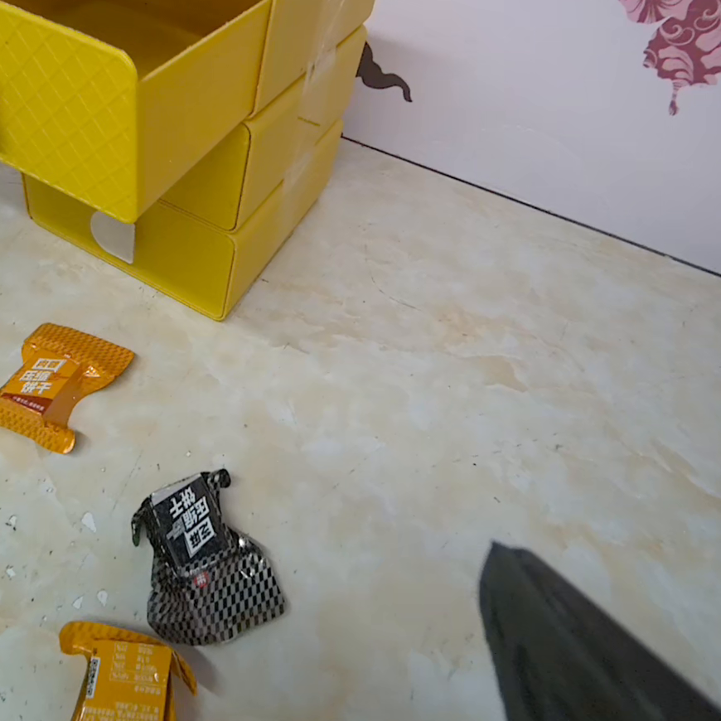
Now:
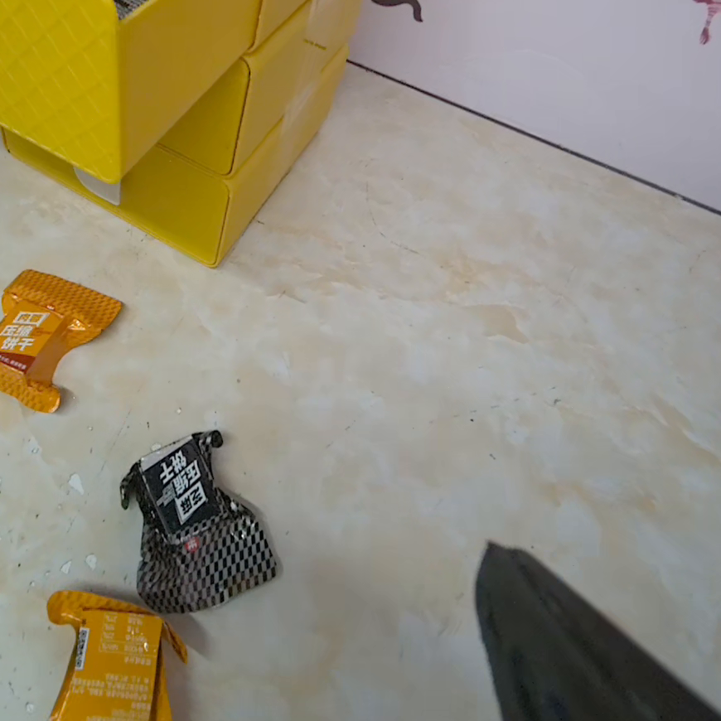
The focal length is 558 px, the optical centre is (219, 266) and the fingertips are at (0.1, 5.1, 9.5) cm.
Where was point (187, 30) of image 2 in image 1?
[194, 94]
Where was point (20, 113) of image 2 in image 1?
[50, 164]
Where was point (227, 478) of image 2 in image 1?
[235, 517]
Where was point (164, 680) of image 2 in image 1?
[174, 710]
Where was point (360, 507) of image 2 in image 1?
[366, 547]
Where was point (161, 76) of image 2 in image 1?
[172, 132]
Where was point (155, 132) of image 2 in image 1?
[168, 178]
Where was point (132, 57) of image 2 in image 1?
[148, 112]
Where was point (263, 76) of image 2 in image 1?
[262, 140]
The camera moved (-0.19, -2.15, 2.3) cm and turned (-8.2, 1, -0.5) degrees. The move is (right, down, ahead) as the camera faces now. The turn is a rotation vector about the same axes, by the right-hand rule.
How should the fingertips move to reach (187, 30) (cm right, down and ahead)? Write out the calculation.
Same point in image 1: (194, 94)
Lens distortion: small
With the camera's turn undone = (194, 94) rotated by (8.2, -1, 0.5) degrees = (184, 1)
Shift in y = 1 - 30 = -29 px
Pixels from centre = 1 - 266 = -265 px
Depth = (focal length · move down - pixels from centre · move ahead) / shift = (558 · (-2.15) - (-265) · 2.3) / (-29) = (-1199.7 - (-609.5)) / (-29) = -590.2 / (-29) = 20.4 cm
Right of the camera ≈ -1.2 cm
Down from the camera ≈ -8.0 cm
Offset = (right, down, depth) - fingertips = (-1.2, -8.0, 20.4) - (0.1, 5.1, 9.5) = (-1.3, -13.1, 10.9) cm
Between the fingers? no
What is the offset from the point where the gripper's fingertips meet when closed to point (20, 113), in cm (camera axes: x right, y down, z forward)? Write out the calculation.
Same point in image 1: (50, 164)
Lens distortion: small
With the camera's turn undone = (50, 164) rotated by (8.2, -1, 0.5) degrees = (34, 76)
Shift in y = 76 - 113 = -37 px
Pixels from centre = 76 - 266 = -190 px
Depth = (focal length · move down - pixels from centre · move ahead) / shift = (558 · (-2.15) - (-190) · 2.3) / (-37) = (-1199.7 - (-437)) / (-37) = -762.7 / (-37) = 20.6 cm
Right of the camera ≈ -7.3 cm
Down from the camera ≈ -5.3 cm
Offset = (right, down, depth) - fingertips = (-7.3, -5.3, 20.6) - (0.1, 5.1, 9.5) = (-7.4, -10.4, 11.1) cm
Between the fingers? no
